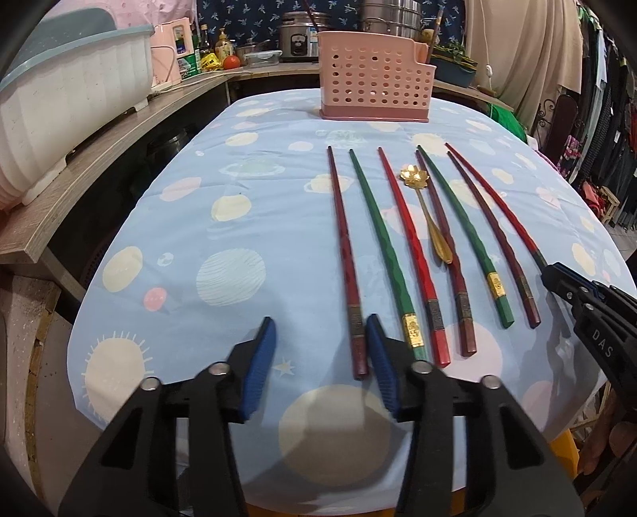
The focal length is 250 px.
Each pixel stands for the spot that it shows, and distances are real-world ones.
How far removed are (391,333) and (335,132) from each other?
0.887ft

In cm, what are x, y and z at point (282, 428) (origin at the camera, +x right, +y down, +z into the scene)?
(-1.7, 8.0, 9.3)

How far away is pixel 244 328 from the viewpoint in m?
0.127

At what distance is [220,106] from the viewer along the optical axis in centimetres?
63.7

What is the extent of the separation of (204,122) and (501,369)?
854mm

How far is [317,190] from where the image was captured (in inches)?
8.14

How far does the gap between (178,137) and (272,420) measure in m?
0.675

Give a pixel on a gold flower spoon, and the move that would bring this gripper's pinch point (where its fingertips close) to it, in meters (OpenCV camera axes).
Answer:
(428, 211), offset (0.092, -0.074, 0.059)

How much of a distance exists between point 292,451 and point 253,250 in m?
0.127

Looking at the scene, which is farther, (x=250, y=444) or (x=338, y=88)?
(x=338, y=88)

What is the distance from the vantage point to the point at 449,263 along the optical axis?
0.484 ft

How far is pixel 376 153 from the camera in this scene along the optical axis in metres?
0.254

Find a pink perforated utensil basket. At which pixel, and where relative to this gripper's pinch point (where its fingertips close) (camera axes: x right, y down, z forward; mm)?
(374, 82), offset (83, -298, 160)

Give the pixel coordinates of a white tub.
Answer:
(68, 96)

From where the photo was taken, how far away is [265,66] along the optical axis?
0.738 meters

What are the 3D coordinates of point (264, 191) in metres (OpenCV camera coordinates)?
(-0.049, -0.059, 0.208)

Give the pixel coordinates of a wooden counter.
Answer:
[100,159]

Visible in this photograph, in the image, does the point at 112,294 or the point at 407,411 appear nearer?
the point at 407,411

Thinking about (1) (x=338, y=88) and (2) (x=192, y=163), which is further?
(1) (x=338, y=88)

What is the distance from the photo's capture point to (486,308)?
5.07 inches

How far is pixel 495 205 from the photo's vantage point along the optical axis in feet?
0.651
